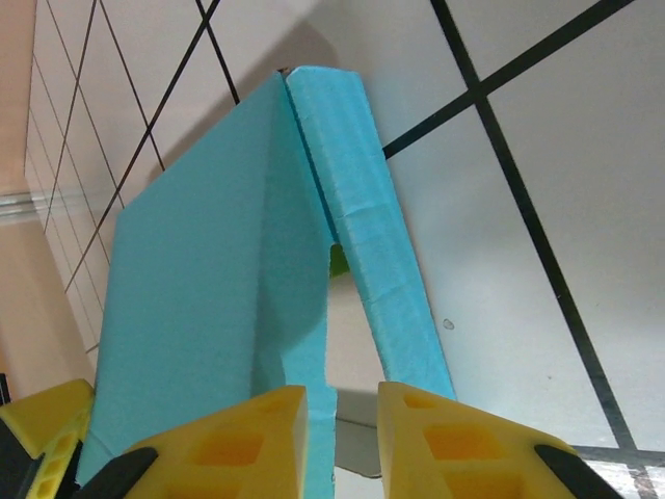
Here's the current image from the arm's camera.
> Given the point at (287,443) and the point at (328,391), return the one closer to the camera.
point at (287,443)
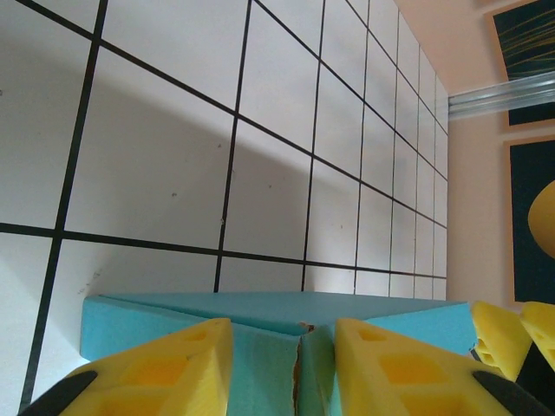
> Given the point at (32,206) and the point at (332,136), return the one closer to the camera.
point at (32,206)
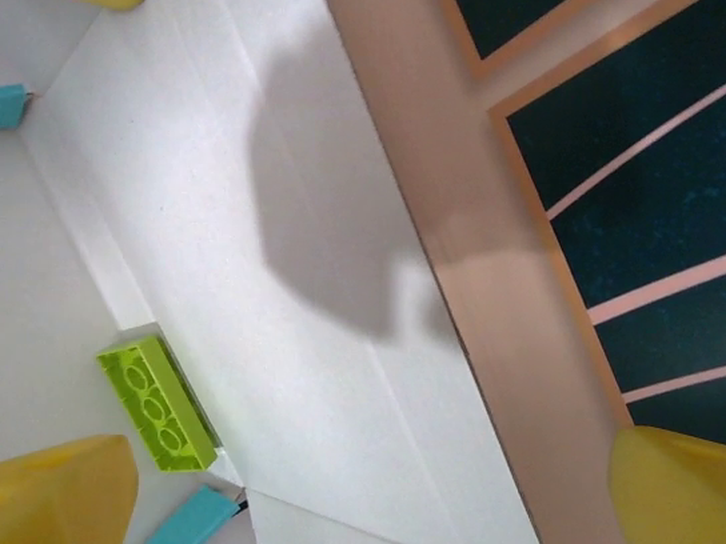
> Given the point at (22,447) and the point at (115,32), return the one closer to the camera.
point at (115,32)
